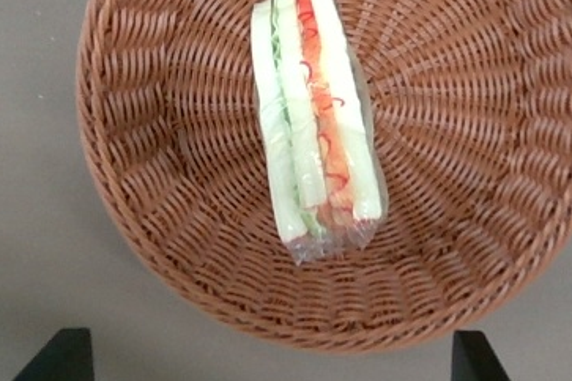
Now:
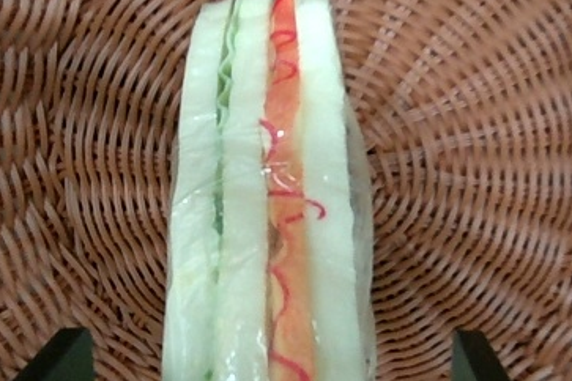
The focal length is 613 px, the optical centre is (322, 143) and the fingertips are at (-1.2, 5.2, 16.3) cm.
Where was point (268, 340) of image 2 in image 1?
[322, 166]
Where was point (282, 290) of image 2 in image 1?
[326, 141]
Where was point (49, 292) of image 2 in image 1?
[179, 202]
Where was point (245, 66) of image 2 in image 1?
[286, 35]
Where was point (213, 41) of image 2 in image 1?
[265, 24]
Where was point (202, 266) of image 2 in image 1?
[282, 138]
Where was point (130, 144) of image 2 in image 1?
[217, 100]
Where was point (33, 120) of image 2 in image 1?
[155, 94]
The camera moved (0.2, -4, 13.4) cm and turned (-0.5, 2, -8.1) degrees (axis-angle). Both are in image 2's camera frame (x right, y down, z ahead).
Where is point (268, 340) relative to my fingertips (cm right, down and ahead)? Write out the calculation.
Same point in image 1: (322, 166)
Lens distortion: small
Corrected for the turn = (322, 166) rotated by (0.5, -2, 8.1) degrees = (298, 159)
Parallax in y = 159 − 340 = -181 px
Pixels from centre = 159 − 143 = 16 px
Depth = (focal length × move down − pixels from centre × move ahead) ÷ parallax = (613 × (-4) − 16 × 13.4) ÷ (-181) = (-2452 − 214.4) ÷ (-181) = -2666.4 ÷ (-181) = 14.7 cm
Right of the camera = (x − centre x) × depth ÷ focal length = (268 − 322) × 14.7 ÷ 613 = -1.3 cm
Down from the camera = (y − centre y) × depth ÷ focal length = (340 − 143) × 14.7 ÷ 613 = 4.7 cm
Offset = (right, down, depth) − fingertips = (-1.3, 4.7, 14.7) − (-1.2, 5.2, 16.3) = (-0.1, -0.5, -1.6) cm
Would closing now pinch that exact spot? yes
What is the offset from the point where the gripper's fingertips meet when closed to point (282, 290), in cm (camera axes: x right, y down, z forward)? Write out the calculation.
Same point in image 1: (326, 141)
Lens distortion: small
Corrected for the turn = (326, 141) rotated by (0.5, -2, 8.1) degrees = (305, 135)
Parallax in y = 135 − 290 = -155 px
Pixels from centre = 135 − 143 = -8 px
Depth = (focal length × move down − pixels from centre × move ahead) ÷ parallax = (613 × (-4) − (-8) × 13.4) ÷ (-155) = (-2452 − (-107.2)) ÷ (-155) = -2344.8 ÷ (-155) = 15.1 cm
Right of the camera = (x − centre x) × depth ÷ focal length = (282 − 322) × 15.1 ÷ 613 = -1.0 cm
Down from the camera = (y − centre y) × depth ÷ focal length = (290 − 143) × 15.1 ÷ 613 = 3.6 cm
Offset = (right, down, depth) − fingertips = (-1.0, 3.6, 15.1) − (-1.2, 5.2, 16.3) = (0.2, -1.6, -1.2) cm
Would closing now pinch that exact spot? maybe
